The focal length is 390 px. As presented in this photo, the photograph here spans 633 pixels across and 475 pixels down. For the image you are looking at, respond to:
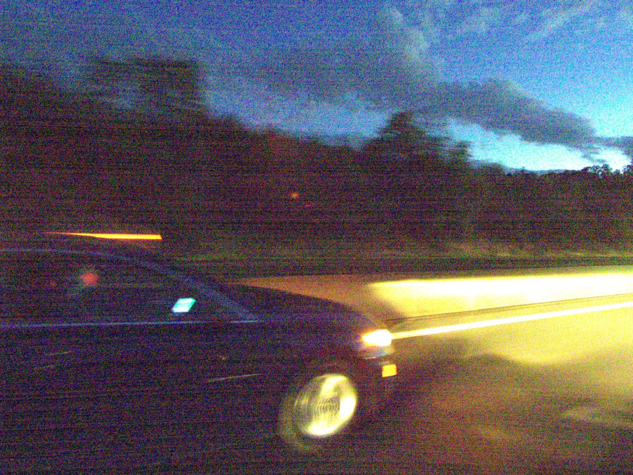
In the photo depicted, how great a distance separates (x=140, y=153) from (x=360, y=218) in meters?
18.5

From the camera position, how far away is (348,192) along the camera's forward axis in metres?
36.1

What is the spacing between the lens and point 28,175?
25645mm

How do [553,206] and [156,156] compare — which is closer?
[156,156]

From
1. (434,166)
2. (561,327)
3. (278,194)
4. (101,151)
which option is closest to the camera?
(561,327)

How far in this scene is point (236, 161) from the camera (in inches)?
1293

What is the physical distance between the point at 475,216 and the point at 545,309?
37.9m

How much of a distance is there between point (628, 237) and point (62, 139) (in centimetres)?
8007

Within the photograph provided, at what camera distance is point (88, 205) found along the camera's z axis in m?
25.4

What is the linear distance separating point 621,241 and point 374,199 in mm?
50251

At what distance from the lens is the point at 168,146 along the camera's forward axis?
31.9 m

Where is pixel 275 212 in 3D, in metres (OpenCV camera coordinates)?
(-3.32, -1.94, 31.97)

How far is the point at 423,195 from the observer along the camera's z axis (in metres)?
42.0

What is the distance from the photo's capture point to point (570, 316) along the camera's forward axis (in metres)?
7.67

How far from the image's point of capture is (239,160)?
32.8 meters

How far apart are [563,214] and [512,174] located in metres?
14.3

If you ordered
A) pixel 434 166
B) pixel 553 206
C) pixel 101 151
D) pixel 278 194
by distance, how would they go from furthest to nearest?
1. pixel 553 206
2. pixel 434 166
3. pixel 278 194
4. pixel 101 151

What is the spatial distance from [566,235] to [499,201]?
13450 mm

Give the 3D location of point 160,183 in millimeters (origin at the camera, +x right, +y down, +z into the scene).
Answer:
(-11063, -3673, 28040)

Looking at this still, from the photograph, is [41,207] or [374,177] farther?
[374,177]

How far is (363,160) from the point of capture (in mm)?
45402

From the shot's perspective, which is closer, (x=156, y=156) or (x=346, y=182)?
(x=156, y=156)

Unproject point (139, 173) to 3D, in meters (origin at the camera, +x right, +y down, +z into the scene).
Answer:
(-12.06, -4.18, 26.97)
